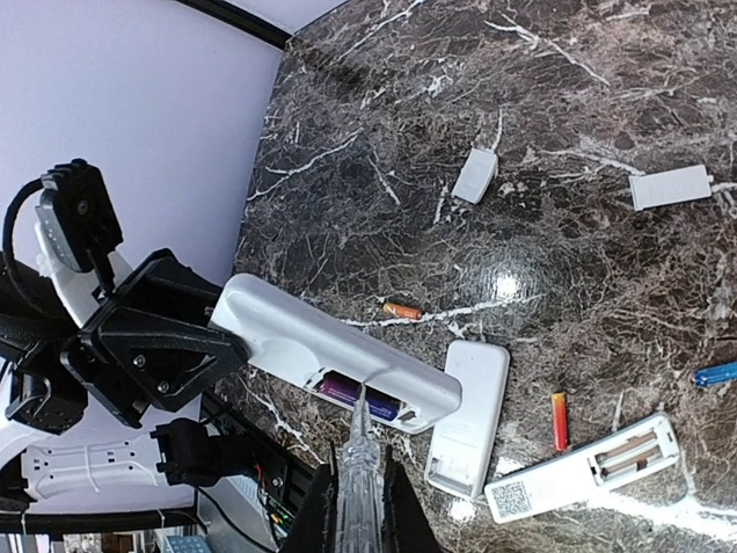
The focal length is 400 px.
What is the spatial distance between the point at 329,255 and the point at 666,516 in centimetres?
43.5

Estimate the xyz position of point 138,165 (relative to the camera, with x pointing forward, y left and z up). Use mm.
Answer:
(585, 393, 192)

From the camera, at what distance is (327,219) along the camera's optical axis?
0.495 m

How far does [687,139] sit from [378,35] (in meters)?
0.422

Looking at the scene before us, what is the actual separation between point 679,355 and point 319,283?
1.285 feet

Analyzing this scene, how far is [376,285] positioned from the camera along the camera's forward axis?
42.0cm

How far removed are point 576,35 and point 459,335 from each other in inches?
11.81

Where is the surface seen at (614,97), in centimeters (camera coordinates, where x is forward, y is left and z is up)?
(26.0, -20.2, 14.5)

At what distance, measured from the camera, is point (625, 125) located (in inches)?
9.97

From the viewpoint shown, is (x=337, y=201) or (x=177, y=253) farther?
(x=177, y=253)

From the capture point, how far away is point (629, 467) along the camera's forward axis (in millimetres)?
206

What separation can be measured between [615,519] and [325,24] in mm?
771

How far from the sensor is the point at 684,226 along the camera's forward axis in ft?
0.709

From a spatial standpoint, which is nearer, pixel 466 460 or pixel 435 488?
pixel 466 460

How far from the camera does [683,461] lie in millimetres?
189

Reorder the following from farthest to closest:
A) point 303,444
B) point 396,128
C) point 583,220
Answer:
point 303,444 > point 396,128 > point 583,220

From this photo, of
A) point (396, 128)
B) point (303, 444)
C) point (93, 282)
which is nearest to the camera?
point (93, 282)

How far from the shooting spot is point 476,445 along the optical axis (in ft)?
0.948

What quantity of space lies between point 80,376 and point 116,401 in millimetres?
25

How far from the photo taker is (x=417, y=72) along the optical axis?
0.423m

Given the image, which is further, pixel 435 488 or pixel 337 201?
pixel 337 201

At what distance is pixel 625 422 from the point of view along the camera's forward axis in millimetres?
226

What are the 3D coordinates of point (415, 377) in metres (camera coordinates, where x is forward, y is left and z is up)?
(0.185, -0.023, -0.048)
